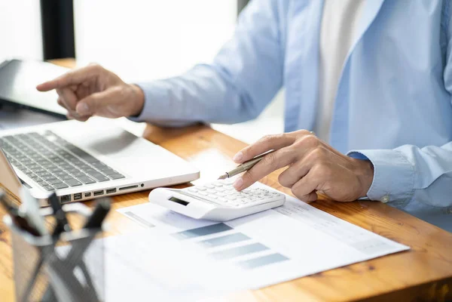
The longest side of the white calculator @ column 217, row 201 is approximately 15.3 cm.
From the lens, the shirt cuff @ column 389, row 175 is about 113.8 cm away.
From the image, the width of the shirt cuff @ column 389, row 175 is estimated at 6.3 cm.
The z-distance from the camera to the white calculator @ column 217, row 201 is 104.5 cm.
